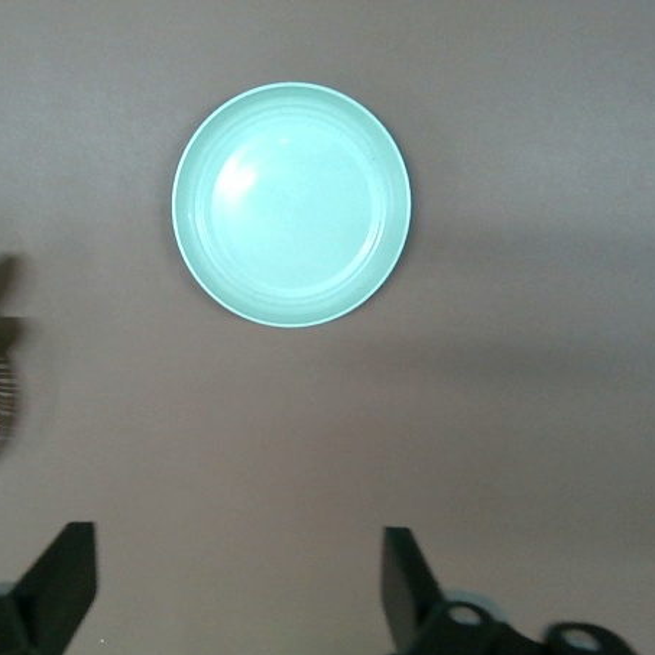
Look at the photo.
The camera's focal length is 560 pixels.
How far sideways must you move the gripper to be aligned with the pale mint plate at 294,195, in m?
The left/right gap between the gripper fingers and the pale mint plate at 294,195 measures 0.026 meters to the right.
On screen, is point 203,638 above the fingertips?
No.
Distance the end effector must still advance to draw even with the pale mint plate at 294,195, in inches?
The pale mint plate at 294,195 lies ahead of the gripper tips, along the gripper axis, by 13.1 inches.
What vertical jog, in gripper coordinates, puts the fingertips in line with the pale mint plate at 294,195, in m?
In the gripper's frame, the vertical correction needed to align with the pale mint plate at 294,195 is 0.169 meters up.
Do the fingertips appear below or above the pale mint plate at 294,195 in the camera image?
The fingertips appear below the pale mint plate at 294,195 in the camera image.
